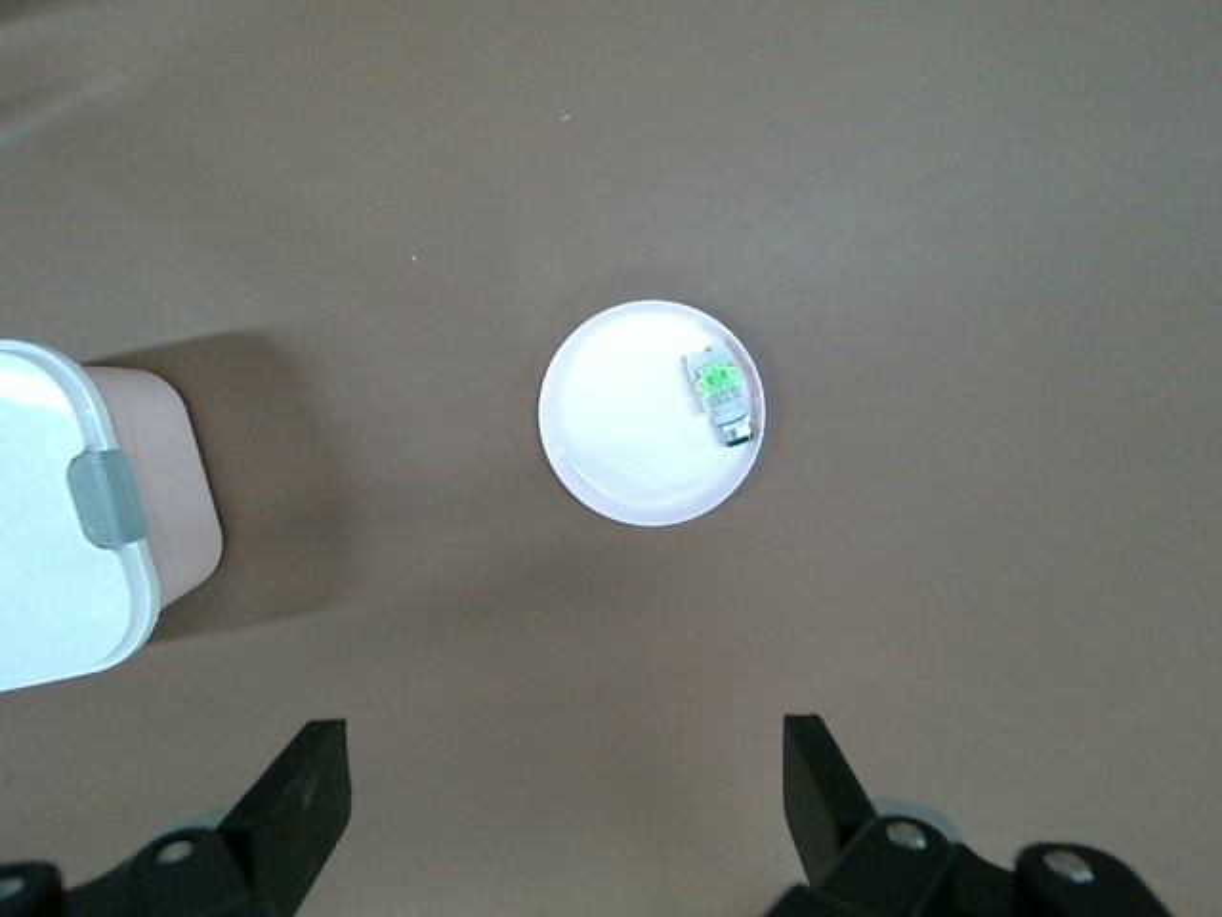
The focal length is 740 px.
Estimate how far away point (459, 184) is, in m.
0.602
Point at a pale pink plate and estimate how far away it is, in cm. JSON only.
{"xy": [623, 428], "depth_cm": 62.2}
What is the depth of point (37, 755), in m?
0.704
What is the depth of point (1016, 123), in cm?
57.1
